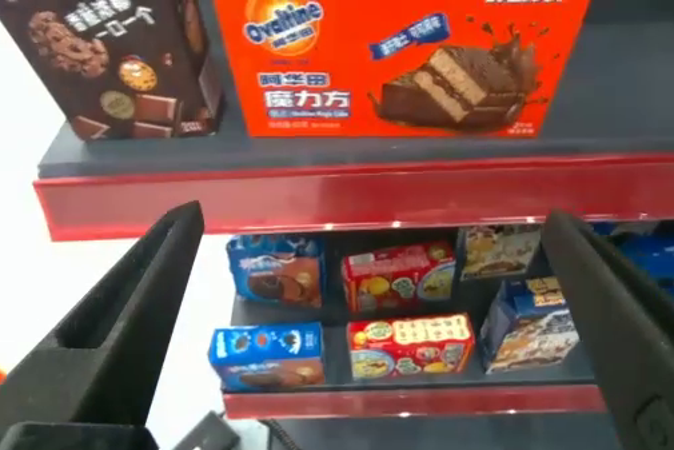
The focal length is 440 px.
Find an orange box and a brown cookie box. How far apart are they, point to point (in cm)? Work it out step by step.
Orange box: at (354, 67), depth ≈ 20.8 cm
Brown cookie box: at (114, 51), depth ≈ 19.8 cm
Gap across the image ≈ 11.0 cm
Depth gap = 20.8 - 19.8 = 1.0 cm
Distance = sqrt(gap across the image^2 + depth gap^2) = sqrt(11.0^2 + 1.0^2) = 11.0 cm
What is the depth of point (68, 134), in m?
0.244
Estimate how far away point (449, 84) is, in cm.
21.2
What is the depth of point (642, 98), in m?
0.253
